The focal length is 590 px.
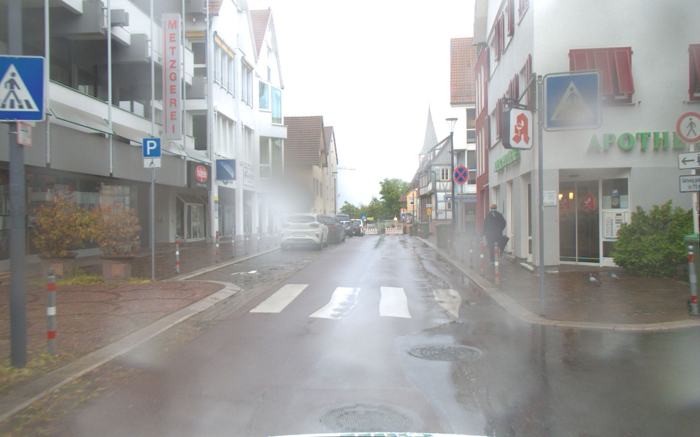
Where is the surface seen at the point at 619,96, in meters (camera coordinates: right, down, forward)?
(6.34, -2.71, 14.13)

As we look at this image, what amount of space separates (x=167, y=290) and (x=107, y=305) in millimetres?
1686

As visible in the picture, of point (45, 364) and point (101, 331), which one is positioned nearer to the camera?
point (45, 364)

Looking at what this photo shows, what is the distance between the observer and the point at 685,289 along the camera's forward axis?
807 centimetres

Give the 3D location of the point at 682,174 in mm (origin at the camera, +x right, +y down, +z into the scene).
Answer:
(6362, -751, 11453)

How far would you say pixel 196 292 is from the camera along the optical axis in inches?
446

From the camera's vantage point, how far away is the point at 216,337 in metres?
7.34

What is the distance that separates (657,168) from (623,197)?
3.22 ft

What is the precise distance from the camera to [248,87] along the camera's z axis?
36863 millimetres

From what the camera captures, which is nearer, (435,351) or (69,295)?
(435,351)

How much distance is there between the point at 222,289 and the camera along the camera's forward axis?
37.9 ft

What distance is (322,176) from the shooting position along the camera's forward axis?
208 feet

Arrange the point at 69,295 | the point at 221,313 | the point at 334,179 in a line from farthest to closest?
the point at 334,179
the point at 69,295
the point at 221,313

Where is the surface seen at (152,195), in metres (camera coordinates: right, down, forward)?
(-8.88, -0.83, 25.67)

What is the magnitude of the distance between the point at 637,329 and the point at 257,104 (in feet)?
110

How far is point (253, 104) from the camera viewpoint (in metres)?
37.5

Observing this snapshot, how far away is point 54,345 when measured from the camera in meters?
6.01

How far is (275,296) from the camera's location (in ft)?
35.8

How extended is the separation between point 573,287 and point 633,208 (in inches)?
144

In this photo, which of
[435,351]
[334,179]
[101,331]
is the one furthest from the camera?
[334,179]

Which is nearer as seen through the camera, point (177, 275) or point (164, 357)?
point (164, 357)

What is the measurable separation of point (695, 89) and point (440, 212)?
44435mm

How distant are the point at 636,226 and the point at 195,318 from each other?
9911mm
